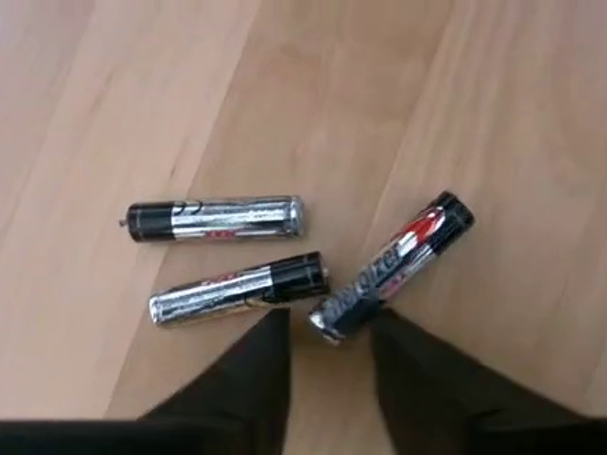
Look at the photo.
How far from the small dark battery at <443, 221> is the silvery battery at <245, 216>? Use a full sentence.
The straight-line distance between the silvery battery at <245, 216> and the small dark battery at <443, 221> is 4 centimetres.
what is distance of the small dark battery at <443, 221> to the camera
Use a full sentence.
From the lens, the small dark battery at <443, 221> is about 9 centimetres away.
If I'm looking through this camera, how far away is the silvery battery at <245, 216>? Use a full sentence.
The z-distance from the camera to the silvery battery at <245, 216> is 10 centimetres.
